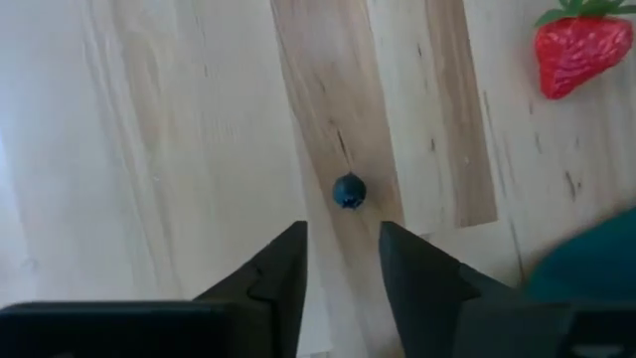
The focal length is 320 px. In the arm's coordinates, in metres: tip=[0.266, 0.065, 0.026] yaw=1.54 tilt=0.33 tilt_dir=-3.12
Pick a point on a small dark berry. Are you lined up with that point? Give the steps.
Small dark berry: at (350, 188)
Where the gripper would land: (344, 221)
Gap right in the picture ~ 0.002 m
Gap up in the picture ~ 0.016 m
Picture right, in the arm's axes = (cos(yaw), sin(yaw)) = (cos(1.54), sin(1.54)) = (0.031, 1.000)
Picture up, in the arm's axes = (-sin(yaw), cos(yaw)) = (-1.000, 0.031)
Move = gap right * picture right + gap up * picture up = 0.002 * (0.031, 1.000) + 0.016 * (-1.000, 0.031) = (-0.016, 0.002) m
Target = tip + move = (0.266, 0.065) + (-0.016, 0.002) = (0.250, 0.067) m
Length of the move = sqrt((-0.016)**2 + 0.002**2) = 0.016 m
Lined up (within 0.02 m)? 0.016 < 0.02, so yes
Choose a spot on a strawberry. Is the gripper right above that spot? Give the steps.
Strawberry: at (583, 39)
Where the gripper would land: (344, 221)
Gap right in the picture ~ 0.092 m
Gap up in the picture ~ 0.075 m
Picture right, in the arm's axes = (cos(yaw), sin(yaw)) = (cos(1.54), sin(1.54)) = (0.031, 1.000)
Picture up, in the arm's axes = (-sin(yaw), cos(yaw)) = (-1.000, 0.031)
Move = gap right * picture right + gap up * picture up = 0.092 * (0.031, 1.000) + 0.075 * (-1.000, 0.031) = (-0.072, 0.094) m
Target = tip + move = (0.266, 0.065) + (-0.072, 0.094) = (0.194, 0.159) m
Length of the move = sqrt((-0.072)**2 + 0.094**2) = 0.118 m
Lined up (within 0.02 m)? 0.118 >= 0.02, so no
